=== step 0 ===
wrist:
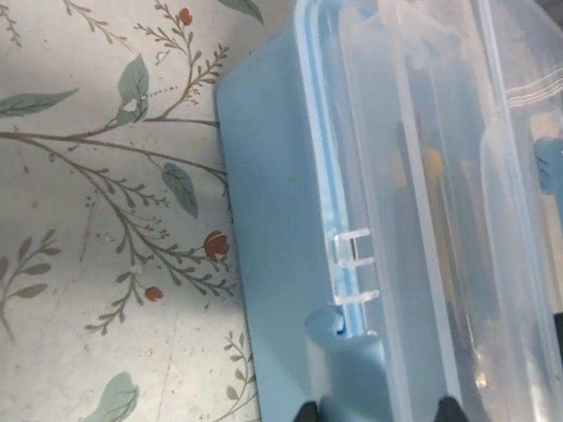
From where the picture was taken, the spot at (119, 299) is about 16.2cm away.
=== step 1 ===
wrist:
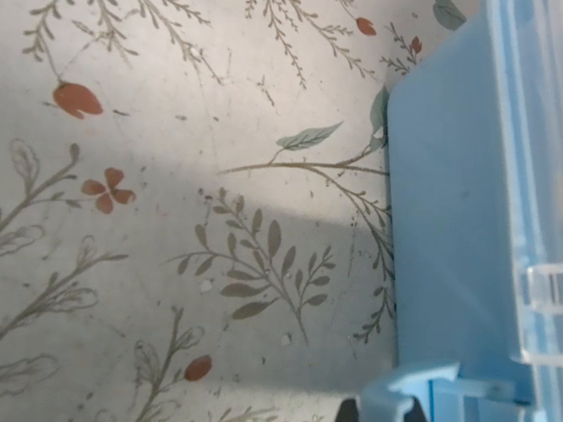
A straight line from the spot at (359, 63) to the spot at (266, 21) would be 4.0cm long.
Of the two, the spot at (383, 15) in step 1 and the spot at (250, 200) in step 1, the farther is the spot at (383, 15) in step 1.
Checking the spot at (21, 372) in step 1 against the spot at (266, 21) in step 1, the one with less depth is the spot at (21, 372) in step 1.
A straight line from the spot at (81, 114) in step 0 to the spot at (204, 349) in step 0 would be 9.5cm long.
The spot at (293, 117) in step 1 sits 15.4cm from the camera.
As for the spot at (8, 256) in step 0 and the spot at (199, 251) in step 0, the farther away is the spot at (199, 251) in step 0.
